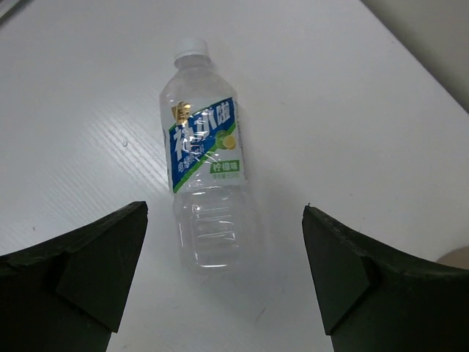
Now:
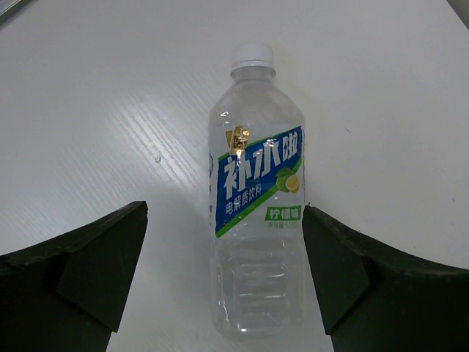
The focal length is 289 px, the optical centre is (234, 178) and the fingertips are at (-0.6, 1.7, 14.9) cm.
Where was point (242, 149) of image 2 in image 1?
[186, 120]
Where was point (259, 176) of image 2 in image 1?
[201, 139]
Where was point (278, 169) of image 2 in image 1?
[216, 131]
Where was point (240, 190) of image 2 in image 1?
[187, 152]
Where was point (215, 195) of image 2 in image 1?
[169, 159]
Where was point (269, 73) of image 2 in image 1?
[204, 60]
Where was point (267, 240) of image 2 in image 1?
[214, 189]
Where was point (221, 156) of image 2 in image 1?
[170, 128]
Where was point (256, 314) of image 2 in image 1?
[213, 251]
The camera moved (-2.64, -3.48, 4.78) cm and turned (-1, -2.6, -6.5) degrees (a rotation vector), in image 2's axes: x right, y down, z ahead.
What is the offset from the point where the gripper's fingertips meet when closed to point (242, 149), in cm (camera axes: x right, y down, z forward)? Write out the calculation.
In image 1: (186, 120)
Lens distortion: small
Corrected for the turn = (186, 120) rotated by (1, 2.6, 6.5) degrees = (206, 111)
Disparity in y = 111 − 149 = -38 px
Pixels from centre = 111 − 178 = -67 px
Depth = (focal length × move down − pixels from centre × move ahead) ÷ disparity = (289 × (-3.48) − (-67) × 4.78) ÷ (-38) = (-1005.72 − (-320.26)) ÷ (-38) = -685.46 ÷ (-38) = 18.0 cm
Right of the camera = (x − centre x) × depth ÷ focal length = (242 − 234) × 18.0 ÷ 289 = 0.5 cm
Down from the camera = (y − centre y) × depth ÷ focal length = (149 − 178) × 18.0 ÷ 289 = -1.8 cm
Offset = (right, down, depth) − fingertips = (0.5, -1.8, 18.0) − (-0.6, 1.7, 14.9) = (1.1, -3.5, 3.1) cm
If I closed now, would that point be between the fingertips? no
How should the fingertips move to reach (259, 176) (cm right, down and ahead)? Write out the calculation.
In image 1: (201, 139)
Lens distortion: small
Corrected for the turn = (201, 139) rotated by (1, 2.6, 6.5) degrees = (219, 131)
Disparity in y = 131 − 176 = -45 px
Pixels from centre = 131 − 178 = -47 px
Depth = (focal length × move down − pixels from centre × move ahead) ÷ disparity = (289 × (-3.48) − (-47) × 4.78) ÷ (-45) = (-1005.72 − (-224.66)) ÷ (-45) = -781.06 ÷ (-45) = 17.4 cm
Right of the camera = (x − centre x) × depth ÷ focal length = (259 − 234) × 17.4 ÷ 289 = 1.5 cm
Down from the camera = (y − centre y) × depth ÷ focal length = (176 − 178) × 17.4 ÷ 289 = -0.1 cm
Offset = (right, down, depth) − fingertips = (1.5, -0.1, 17.4) − (-0.6, 1.7, 14.9) = (2.1, -1.8, 2.5) cm
If I closed now, would that point be between the fingertips? no
